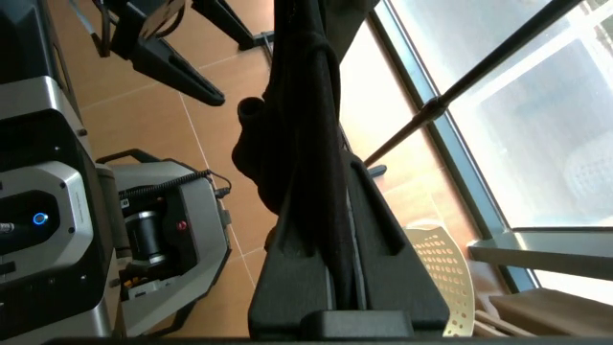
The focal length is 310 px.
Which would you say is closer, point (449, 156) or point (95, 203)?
point (95, 203)

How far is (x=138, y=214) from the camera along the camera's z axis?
96.9 cm

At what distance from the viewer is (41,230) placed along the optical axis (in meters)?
0.392

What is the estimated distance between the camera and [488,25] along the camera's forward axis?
42.12 inches

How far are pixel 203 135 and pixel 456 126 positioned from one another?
1.100 m

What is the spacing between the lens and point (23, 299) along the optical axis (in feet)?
1.204

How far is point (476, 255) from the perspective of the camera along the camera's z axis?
50.10 inches

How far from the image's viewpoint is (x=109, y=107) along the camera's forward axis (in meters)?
1.256

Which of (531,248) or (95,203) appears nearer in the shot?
(95,203)

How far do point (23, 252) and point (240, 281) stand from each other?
0.900m

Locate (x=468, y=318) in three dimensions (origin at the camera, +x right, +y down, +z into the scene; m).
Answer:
(0.497, 0.441, 0.928)

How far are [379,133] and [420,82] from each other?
296 mm

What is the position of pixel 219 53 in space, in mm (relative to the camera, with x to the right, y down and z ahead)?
(-380, -535, 1362)

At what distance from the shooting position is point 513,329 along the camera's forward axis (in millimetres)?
1036

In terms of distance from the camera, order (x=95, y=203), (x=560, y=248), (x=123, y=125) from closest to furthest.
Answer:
(x=95, y=203), (x=560, y=248), (x=123, y=125)

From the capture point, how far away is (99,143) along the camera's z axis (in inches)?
48.48

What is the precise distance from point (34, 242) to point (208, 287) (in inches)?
24.58

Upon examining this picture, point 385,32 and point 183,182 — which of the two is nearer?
point 183,182

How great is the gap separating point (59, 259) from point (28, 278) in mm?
40

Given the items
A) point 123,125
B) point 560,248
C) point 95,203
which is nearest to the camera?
point 95,203

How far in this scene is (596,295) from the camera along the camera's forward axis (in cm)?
92.3

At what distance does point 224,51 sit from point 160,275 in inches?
37.72

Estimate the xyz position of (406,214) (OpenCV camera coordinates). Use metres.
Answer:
(0.429, 0.172, 1.305)
